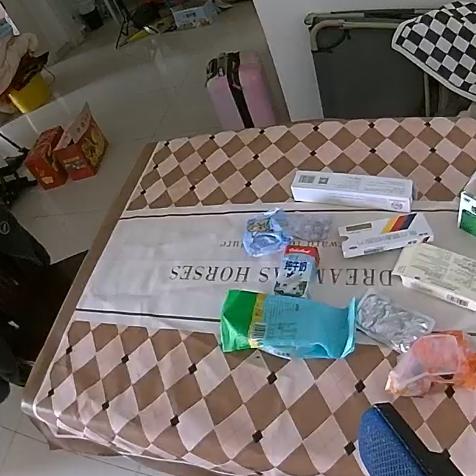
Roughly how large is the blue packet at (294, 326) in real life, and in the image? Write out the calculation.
Actual span: about 19.6 cm
Opposite edges: (220, 320), (354, 332)
Span in the image = sqrt((354 - 220)^2 + (332 - 320)^2) = 135 px
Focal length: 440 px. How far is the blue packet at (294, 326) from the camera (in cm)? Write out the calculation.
Distance = focal length * actual span / span in the image = 440 * 19.6 / 135 = 63.9 cm
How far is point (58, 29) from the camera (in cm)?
412.4
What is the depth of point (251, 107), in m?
1.769
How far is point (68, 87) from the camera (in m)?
3.856
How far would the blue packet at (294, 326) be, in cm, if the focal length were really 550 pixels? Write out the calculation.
Distance = focal length * actual span / span in the image = 550 * 19.6 / 135 = 79.9 cm
